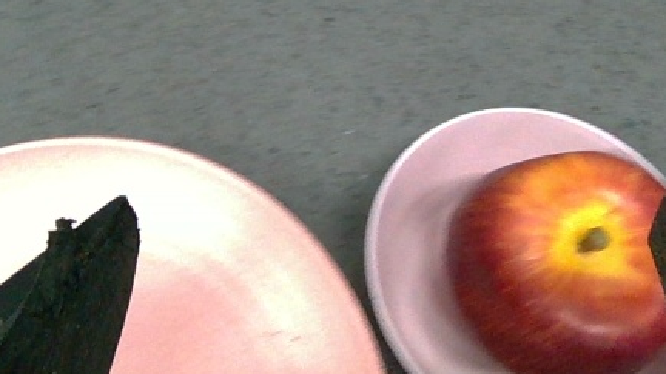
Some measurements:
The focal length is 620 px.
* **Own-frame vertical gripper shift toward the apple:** down
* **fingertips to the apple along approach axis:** 4.9 cm
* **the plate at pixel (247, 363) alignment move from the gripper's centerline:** left: 4.0 cm, down: 12.0 cm
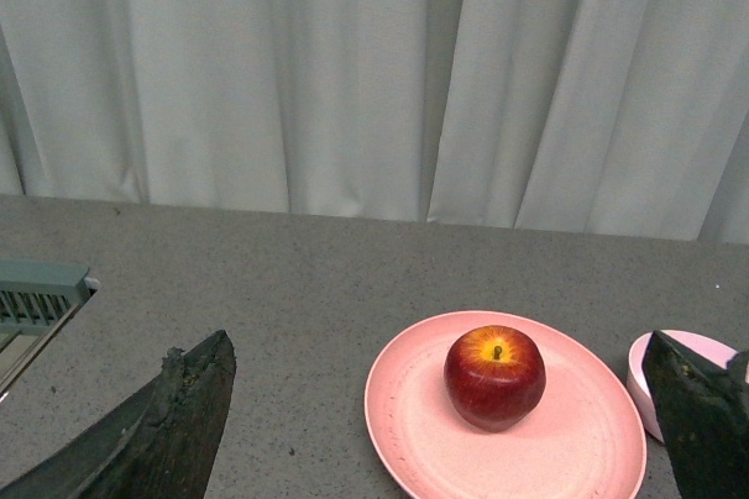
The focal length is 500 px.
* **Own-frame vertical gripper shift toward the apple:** down
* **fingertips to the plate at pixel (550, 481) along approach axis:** 15.9 cm
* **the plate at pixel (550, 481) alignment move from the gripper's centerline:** right: 11.4 cm, down: 26.8 cm
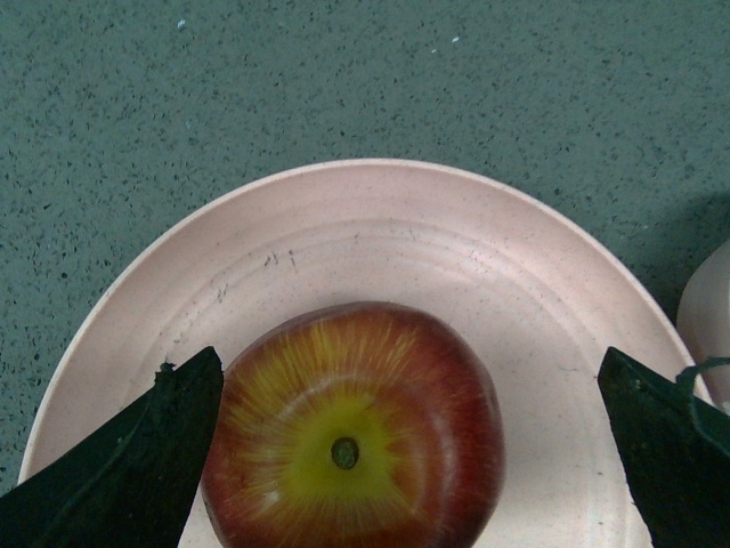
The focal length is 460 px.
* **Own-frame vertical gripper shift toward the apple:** down
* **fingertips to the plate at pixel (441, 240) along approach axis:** 8.4 cm
